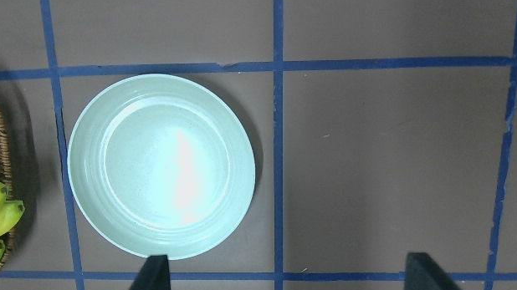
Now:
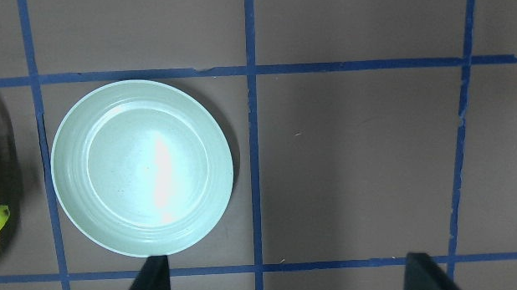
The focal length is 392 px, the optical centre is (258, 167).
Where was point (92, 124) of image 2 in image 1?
[110, 119]
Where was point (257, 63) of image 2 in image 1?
[284, 58]
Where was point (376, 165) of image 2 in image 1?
[410, 171]
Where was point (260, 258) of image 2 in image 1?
[281, 266]
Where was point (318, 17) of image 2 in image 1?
[352, 10]
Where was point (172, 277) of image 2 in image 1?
[187, 281]
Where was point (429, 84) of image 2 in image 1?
[473, 85]
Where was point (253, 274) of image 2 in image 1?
[272, 282]
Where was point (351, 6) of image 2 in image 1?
out of view
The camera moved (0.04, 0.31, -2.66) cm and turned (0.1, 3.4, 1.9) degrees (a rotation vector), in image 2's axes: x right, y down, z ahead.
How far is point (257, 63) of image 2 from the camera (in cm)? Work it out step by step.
In image 1: (284, 58)
Lens distortion: small
With the camera's turn undone = (284, 58) rotated by (-0.1, -3.4, -1.9) degrees = (257, 59)
Parallax in y = 59 - 63 = -4 px, too small to triangulate
Depth ≈ 43.3 cm
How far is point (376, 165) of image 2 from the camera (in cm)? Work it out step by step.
In image 1: (410, 171)
Lens distortion: small
With the camera's turn undone = (410, 171) rotated by (-0.1, -3.4, -1.9) degrees = (384, 167)
Parallax in x = 384 - 376 = 8 px, too small to triangulate
Depth ≈ 46.1 cm
